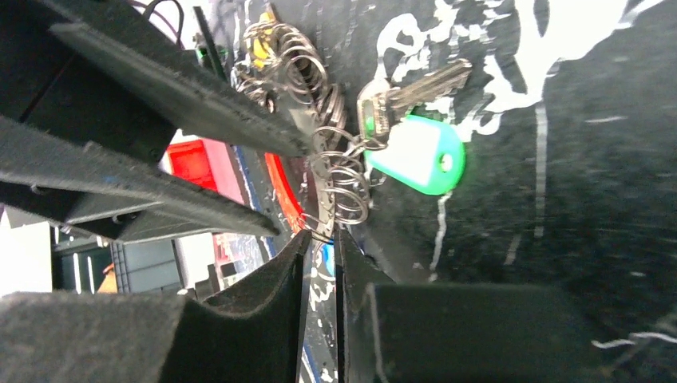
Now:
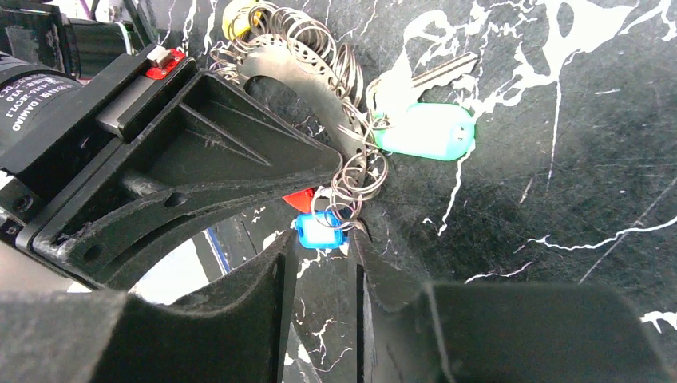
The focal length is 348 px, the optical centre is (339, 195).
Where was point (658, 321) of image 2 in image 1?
out of view
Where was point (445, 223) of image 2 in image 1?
[434, 272]
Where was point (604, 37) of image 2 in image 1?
[599, 37]
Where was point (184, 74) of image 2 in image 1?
moved
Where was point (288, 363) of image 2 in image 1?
[328, 380]
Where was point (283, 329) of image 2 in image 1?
on the gripper
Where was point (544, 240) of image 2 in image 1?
hidden
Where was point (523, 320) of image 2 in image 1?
on the gripper
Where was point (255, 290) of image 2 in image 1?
on the gripper
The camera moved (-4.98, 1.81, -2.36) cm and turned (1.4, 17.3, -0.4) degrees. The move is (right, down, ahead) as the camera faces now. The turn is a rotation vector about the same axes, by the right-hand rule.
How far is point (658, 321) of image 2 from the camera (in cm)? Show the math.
In image 1: out of view, so can't triangulate
Depth ≈ 10.2 cm
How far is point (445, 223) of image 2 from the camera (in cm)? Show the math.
In image 1: (434, 272)
Lens distortion: small
With the camera's turn undone = (434, 272) rotated by (-1.4, -17.3, 0.4) degrees = (326, 278)
Disparity in x = 326 - 445 = -119 px
Pixels from centre = 326 - 339 = -13 px
Depth = (focal length × move right - pixels from centre × move ahead) / disparity = (348 × (-4.98) - (-13) × (-2.36)) / (-119) = (-1733.04 - 30.68) / (-119) = -1763.72 / (-119) = 14.8 cm
